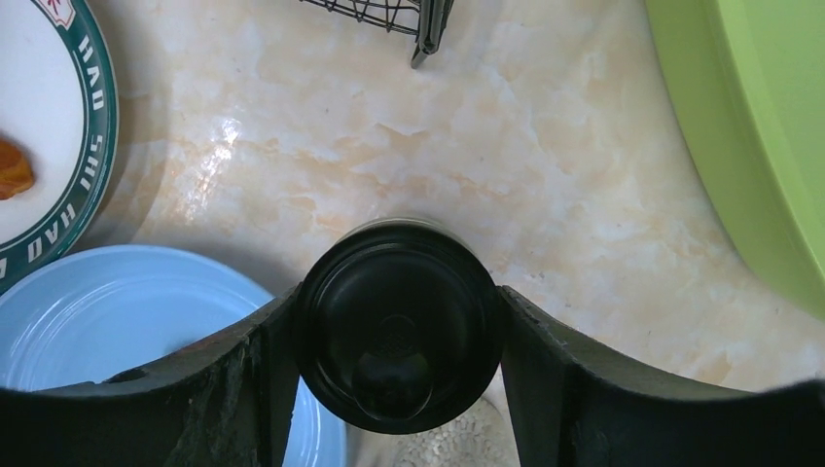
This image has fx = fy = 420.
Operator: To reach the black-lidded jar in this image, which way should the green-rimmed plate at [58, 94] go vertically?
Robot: down
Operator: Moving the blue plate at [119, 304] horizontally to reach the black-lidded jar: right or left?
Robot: right
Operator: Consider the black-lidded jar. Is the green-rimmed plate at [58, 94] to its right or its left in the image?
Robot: left
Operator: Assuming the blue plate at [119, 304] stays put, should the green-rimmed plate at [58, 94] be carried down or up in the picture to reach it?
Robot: down
